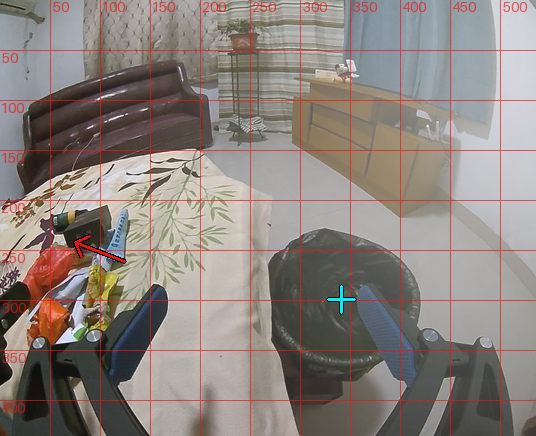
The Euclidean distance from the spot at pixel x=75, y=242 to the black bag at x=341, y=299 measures 44.3 centimeters.
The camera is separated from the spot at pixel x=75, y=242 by 19.8 centimeters.
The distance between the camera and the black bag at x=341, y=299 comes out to 41.0 centimeters.
